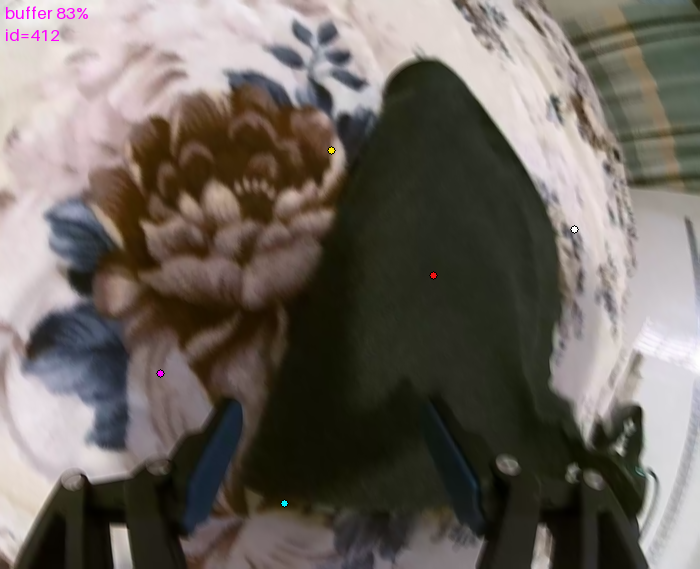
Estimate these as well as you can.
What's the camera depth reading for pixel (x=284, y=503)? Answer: 13.5 cm from the camera.
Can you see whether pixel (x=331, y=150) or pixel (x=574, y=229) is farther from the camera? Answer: Looks like pixel (x=574, y=229).
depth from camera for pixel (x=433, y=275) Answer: It's about 16.1 cm away.
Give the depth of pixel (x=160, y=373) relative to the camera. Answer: 11.1 cm from the camera.
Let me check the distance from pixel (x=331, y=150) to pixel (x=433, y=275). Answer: I'd say 8.5 cm.
